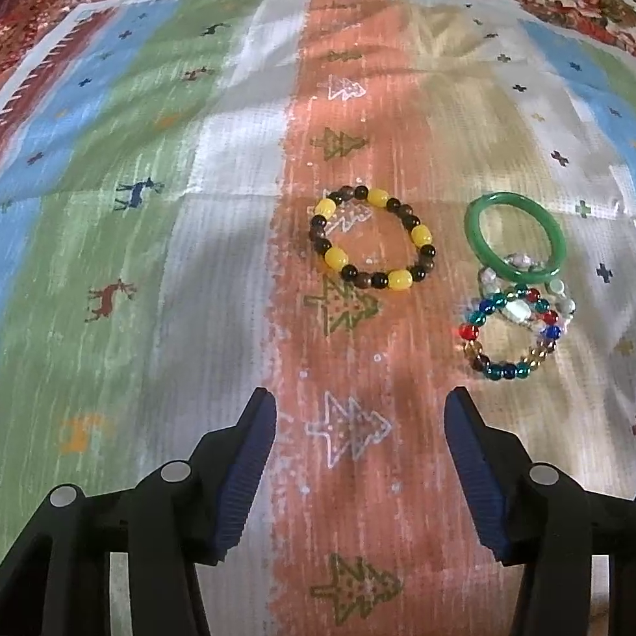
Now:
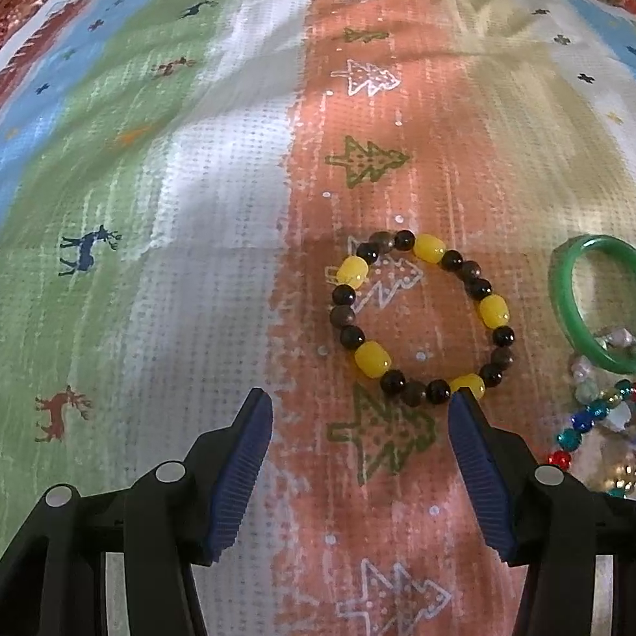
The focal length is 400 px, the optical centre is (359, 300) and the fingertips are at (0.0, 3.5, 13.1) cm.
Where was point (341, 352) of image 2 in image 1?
[315, 256]
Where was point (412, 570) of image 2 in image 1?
[362, 402]
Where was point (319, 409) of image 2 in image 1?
[299, 286]
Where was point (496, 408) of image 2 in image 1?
[422, 296]
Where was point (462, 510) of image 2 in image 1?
[398, 359]
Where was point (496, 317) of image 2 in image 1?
[422, 239]
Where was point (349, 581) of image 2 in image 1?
[316, 407]
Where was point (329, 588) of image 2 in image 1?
[301, 410]
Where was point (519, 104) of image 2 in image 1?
[457, 106]
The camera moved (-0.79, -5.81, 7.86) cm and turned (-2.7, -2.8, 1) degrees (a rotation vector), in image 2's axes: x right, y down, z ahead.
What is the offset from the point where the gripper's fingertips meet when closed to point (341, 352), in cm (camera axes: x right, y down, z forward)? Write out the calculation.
In image 1: (315, 256)
Lens distortion: small
With the camera's turn undone = (315, 256) rotated by (2.7, 2.8, -1) degrees = (334, 238)
Disparity in y = 238 - 352 = -114 px
Pixels from centre = 238 - 300 = -62 px
Depth = (focal length * move down - pixels from centre * move ahead) / disparity = (400 * (-5.81) - (-62) * 7.86) / (-114) = (-2324 - (-487.32)) / (-114) = -1836.68 / (-114) = 16.1 cm
Right of the camera = (x - centre x) * depth / focal length = (341 - 359) * 16.1 / 400 = -0.7 cm
Down from the camera = (y - centre y) * depth / focal length = (352 - 300) * 16.1 / 400 = 2.1 cm
From the fingertips = (right, down, depth) - fingertips = (-0.7, 2.1, 16.1) - (0.0, 3.5, 13.1) = (-0.7, -1.4, 3.0) cm
Would the fingertips close on that exact spot? no
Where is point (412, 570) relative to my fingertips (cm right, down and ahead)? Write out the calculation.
In image 1: (362, 402)
Lens distortion: too large to triangulate
Depth ≈ 12.2 cm
Right of the camera ≈ 1.9 cm
Down from the camera ≈ 9.9 cm
From the fingertips = (right, down, depth) - fingertips = (1.9, 9.9, 12.2) - (0.0, 3.5, 13.1) = (1.9, 6.4, -0.9) cm
Would the fingertips close on that exact spot? no
